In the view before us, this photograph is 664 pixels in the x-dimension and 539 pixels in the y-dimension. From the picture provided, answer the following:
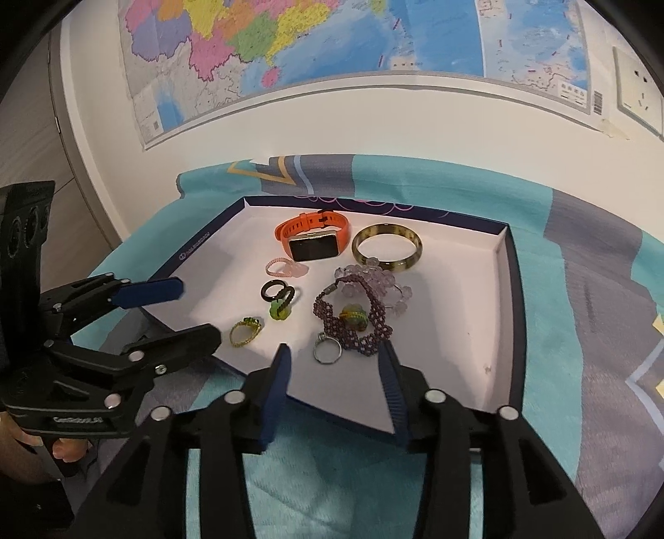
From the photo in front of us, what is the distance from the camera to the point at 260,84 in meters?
0.276

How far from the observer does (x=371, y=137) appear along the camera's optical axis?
0.920 ft

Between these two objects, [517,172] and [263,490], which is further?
[517,172]

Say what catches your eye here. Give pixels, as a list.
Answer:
- map (332, 49)

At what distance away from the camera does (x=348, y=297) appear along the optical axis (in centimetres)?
18.9

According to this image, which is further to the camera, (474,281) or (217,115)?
(217,115)

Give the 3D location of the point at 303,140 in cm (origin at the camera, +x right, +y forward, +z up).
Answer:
(-4.2, 32.2, 21.2)

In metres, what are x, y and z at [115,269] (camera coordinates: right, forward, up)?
(-0.353, 0.299, 0.028)

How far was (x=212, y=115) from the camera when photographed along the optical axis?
345 millimetres

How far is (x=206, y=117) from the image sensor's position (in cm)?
35.1

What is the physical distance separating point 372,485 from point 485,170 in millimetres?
315

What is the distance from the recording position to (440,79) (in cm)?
19.0

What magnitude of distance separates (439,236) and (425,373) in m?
0.132

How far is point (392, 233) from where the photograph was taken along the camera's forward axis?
0.775ft

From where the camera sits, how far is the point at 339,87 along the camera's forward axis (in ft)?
0.808

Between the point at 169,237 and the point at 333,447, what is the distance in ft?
1.209

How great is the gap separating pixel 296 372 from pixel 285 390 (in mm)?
57

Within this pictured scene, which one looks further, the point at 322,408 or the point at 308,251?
the point at 308,251
